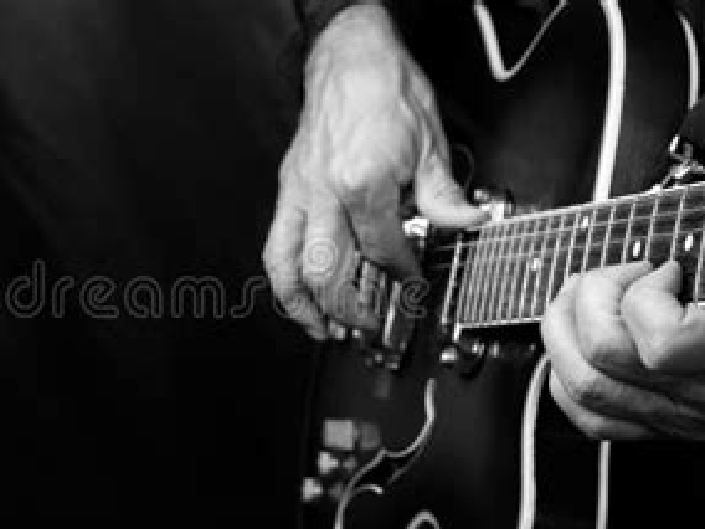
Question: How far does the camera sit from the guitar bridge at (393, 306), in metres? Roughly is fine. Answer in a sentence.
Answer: From the lens, the guitar bridge at (393, 306) is about 1.01m away.

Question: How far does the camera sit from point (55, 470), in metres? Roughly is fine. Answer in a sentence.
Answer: From the lens, point (55, 470) is about 1.14m away.

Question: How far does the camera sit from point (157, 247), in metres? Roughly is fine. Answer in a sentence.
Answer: From the lens, point (157, 247) is about 1.19m away.

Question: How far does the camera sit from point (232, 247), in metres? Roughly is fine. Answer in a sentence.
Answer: From the lens, point (232, 247) is about 1.22m away.

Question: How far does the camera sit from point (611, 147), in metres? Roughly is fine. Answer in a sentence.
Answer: From the lens, point (611, 147) is about 0.86m away.

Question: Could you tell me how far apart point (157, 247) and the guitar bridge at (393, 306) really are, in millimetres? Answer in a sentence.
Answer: The straight-line distance between point (157, 247) and the guitar bridge at (393, 306) is 232mm.

